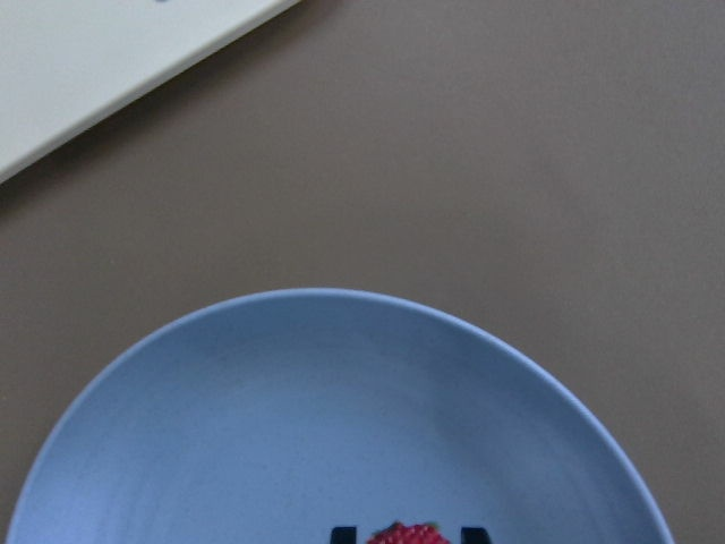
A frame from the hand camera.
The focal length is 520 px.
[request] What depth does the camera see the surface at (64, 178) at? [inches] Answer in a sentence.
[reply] The distance from the camera to the surface at (64, 178) is 8.6in.
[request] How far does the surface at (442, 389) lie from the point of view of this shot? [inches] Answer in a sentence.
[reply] The depth of the surface at (442, 389) is 7.1in.
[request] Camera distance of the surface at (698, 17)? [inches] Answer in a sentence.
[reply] In this image, the depth of the surface at (698, 17) is roughly 7.2in.
